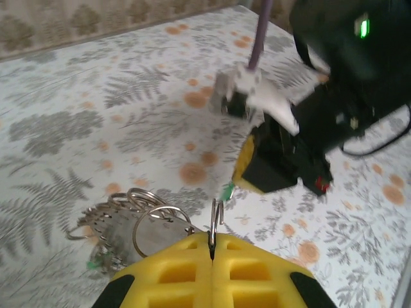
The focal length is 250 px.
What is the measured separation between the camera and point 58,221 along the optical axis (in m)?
0.304

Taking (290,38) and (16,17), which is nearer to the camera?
(16,17)

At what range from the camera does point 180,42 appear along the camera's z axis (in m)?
0.617

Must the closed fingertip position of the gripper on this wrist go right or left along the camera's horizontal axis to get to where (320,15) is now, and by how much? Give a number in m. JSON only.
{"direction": "right", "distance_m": 0.068}

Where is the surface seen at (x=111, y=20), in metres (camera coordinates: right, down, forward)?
(-0.231, -0.320, 0.591)

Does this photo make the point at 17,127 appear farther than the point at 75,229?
Yes

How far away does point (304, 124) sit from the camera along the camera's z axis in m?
0.220

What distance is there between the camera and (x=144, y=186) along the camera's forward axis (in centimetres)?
35.7

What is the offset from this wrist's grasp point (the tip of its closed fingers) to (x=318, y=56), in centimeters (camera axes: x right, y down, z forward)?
(7.2, -10.0, 7.1)

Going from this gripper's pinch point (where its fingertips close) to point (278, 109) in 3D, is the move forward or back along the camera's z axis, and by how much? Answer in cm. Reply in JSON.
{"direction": "forward", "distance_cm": 11.3}

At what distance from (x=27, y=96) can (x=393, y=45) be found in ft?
1.620

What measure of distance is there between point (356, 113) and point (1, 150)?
0.435m

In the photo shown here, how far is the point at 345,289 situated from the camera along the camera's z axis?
0.322 meters

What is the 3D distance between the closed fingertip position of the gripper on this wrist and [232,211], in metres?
0.272

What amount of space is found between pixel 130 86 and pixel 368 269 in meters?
0.491

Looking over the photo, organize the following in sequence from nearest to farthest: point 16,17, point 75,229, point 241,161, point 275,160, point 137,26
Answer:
1. point 275,160
2. point 241,161
3. point 75,229
4. point 16,17
5. point 137,26

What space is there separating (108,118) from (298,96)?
1.361 feet

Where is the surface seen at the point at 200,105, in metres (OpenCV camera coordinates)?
(-0.014, -0.096, 0.488)

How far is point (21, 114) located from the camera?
0.389m

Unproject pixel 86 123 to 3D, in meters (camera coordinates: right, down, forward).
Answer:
(-0.196, -0.050, 0.405)

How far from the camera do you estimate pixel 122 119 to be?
0.425 meters

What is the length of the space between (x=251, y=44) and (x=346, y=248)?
55.0cm

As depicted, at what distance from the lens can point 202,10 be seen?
779mm

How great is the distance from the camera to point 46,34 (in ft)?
1.679

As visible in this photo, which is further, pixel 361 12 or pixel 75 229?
pixel 75 229

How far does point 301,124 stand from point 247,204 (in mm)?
182

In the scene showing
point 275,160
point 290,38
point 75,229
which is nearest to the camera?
point 275,160
